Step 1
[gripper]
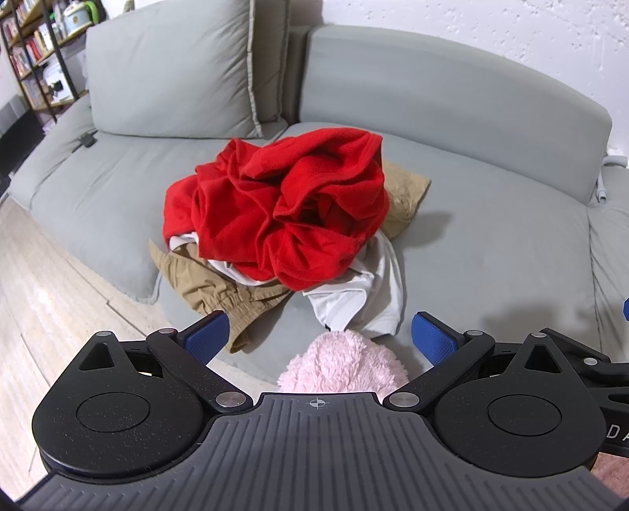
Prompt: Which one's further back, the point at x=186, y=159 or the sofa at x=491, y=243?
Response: The point at x=186, y=159.

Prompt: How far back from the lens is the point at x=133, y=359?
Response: 7.9 cm.

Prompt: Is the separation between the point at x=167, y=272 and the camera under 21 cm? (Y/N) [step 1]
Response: N.

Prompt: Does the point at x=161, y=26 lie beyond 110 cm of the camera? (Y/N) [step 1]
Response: N.

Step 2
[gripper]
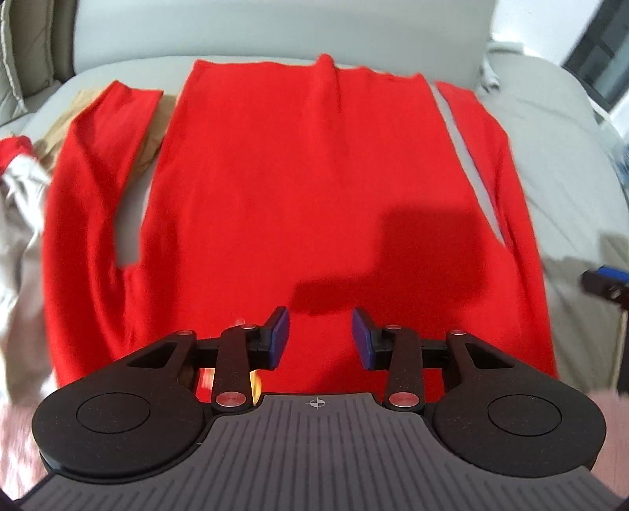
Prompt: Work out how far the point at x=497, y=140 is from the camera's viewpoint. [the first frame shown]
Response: 61.4 cm.

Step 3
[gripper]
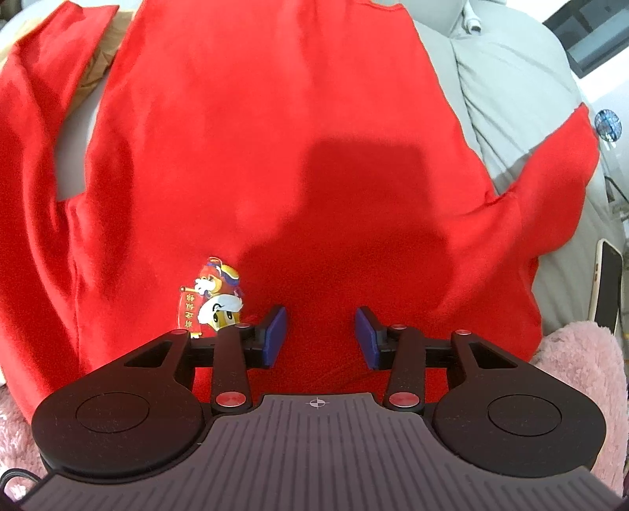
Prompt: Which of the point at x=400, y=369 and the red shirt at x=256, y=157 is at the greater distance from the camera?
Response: The red shirt at x=256, y=157.

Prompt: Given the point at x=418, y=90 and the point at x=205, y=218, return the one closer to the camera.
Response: The point at x=205, y=218.

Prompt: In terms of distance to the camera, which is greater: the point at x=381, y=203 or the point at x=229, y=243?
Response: The point at x=381, y=203.

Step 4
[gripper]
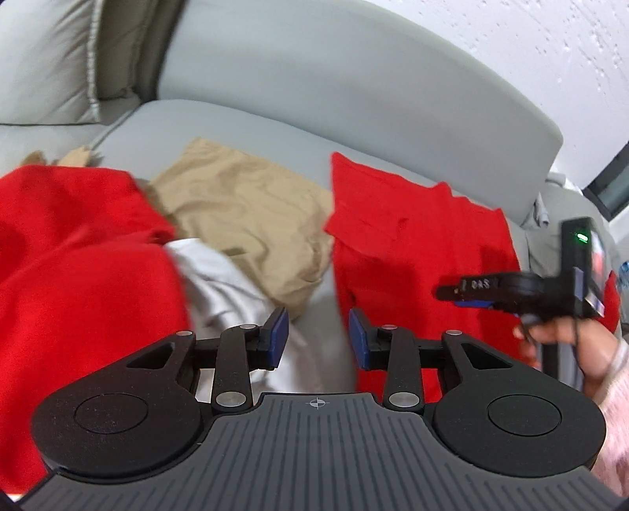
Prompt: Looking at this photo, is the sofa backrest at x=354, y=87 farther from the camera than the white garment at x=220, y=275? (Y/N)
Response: Y.

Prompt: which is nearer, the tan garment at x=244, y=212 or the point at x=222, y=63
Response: The tan garment at x=244, y=212.

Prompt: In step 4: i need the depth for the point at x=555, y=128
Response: 46.6 cm.

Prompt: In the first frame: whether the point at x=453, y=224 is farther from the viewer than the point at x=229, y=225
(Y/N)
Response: Y.

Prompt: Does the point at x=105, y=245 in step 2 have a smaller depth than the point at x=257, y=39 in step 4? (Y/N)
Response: Y.

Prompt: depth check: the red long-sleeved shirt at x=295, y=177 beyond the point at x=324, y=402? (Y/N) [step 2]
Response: Y.

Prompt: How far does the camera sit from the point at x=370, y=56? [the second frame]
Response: 44.1 cm.

